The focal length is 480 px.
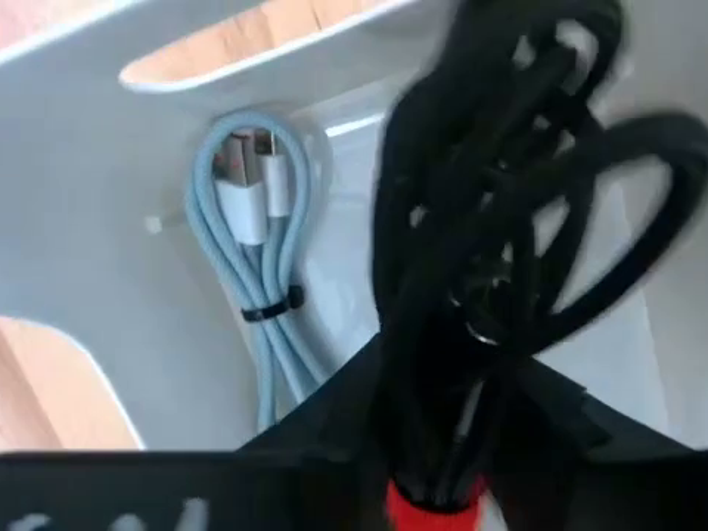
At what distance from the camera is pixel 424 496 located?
0.09 meters

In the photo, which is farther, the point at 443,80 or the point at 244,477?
the point at 443,80

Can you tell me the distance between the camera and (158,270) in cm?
13.6

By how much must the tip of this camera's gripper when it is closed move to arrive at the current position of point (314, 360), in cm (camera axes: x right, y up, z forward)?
(-3.2, -1.1, 4.4)

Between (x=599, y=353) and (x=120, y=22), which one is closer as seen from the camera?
(x=120, y=22)

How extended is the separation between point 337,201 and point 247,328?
0.05 metres

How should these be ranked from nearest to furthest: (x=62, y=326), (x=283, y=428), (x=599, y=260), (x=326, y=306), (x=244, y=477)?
1. (x=244, y=477)
2. (x=283, y=428)
3. (x=62, y=326)
4. (x=599, y=260)
5. (x=326, y=306)

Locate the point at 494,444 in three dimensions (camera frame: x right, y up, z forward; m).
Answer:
(0.026, -0.033, 0.087)

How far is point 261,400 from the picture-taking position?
15.9cm

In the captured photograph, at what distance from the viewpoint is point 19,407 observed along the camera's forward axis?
0.615ft

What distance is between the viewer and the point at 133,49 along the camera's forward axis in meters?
0.08

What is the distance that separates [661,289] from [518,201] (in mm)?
91

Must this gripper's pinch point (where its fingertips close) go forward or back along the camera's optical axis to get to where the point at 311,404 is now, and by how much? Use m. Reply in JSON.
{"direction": "back", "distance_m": 0.038}

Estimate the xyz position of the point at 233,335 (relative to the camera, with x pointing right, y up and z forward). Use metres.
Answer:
(-0.039, -0.023, 0.159)

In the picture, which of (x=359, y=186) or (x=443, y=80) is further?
(x=359, y=186)

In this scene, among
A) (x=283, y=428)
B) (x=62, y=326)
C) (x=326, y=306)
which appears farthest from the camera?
(x=326, y=306)

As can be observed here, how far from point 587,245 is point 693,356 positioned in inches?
1.93

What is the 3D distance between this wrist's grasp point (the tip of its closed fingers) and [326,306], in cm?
5.3

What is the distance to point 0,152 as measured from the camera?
0.08 meters

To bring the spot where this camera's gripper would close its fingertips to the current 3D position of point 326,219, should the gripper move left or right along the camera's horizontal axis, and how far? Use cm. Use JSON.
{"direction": "left", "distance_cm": 2.8}

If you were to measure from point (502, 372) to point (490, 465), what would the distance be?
0.02 meters

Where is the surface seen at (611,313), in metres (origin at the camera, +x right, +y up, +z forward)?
(0.076, -0.014, 0.135)

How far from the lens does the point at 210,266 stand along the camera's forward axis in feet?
0.51

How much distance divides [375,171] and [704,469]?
11.1 cm

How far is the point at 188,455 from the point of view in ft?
0.12

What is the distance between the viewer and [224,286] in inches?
6.20

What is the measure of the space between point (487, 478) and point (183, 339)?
91 millimetres
